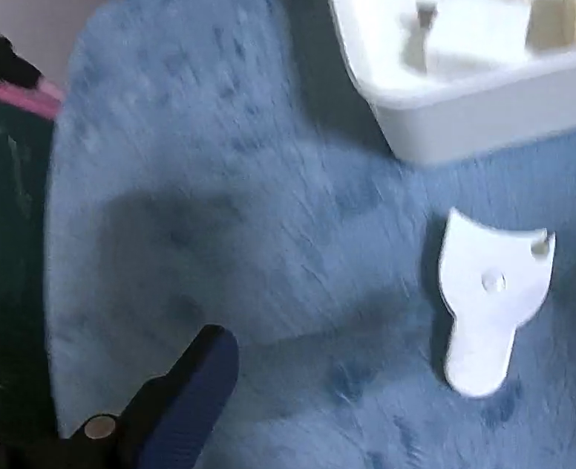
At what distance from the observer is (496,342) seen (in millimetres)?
183

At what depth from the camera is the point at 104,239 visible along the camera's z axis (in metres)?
0.30

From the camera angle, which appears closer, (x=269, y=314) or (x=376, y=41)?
(x=269, y=314)

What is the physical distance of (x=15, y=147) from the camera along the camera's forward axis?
45.3 centimetres

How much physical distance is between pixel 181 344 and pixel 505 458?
0.18m

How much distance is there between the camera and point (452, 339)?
0.19 metres

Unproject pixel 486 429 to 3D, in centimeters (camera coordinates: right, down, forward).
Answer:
(8.8, 9.4, 18.7)

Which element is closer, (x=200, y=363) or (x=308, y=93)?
(x=200, y=363)

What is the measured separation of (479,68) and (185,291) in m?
0.21

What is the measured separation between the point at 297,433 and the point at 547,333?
5.28 inches

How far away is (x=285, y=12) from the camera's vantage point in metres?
0.30

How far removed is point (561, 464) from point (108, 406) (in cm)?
25.8

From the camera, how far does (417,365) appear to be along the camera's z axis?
0.681 ft

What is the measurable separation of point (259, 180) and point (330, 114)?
0.06 m

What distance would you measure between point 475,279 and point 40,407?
42.7cm

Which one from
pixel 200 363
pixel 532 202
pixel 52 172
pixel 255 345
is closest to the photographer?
pixel 200 363

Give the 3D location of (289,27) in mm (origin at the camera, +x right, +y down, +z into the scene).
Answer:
(-5, -143, 298)

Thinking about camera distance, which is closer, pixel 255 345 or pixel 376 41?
pixel 255 345

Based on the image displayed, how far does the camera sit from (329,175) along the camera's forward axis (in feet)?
0.83

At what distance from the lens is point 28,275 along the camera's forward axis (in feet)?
1.42

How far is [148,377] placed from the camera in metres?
0.26

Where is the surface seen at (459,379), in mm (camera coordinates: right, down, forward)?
(74, 66, 186)

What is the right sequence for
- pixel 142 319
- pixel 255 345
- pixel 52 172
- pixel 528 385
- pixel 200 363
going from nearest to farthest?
1. pixel 200 363
2. pixel 528 385
3. pixel 255 345
4. pixel 142 319
5. pixel 52 172
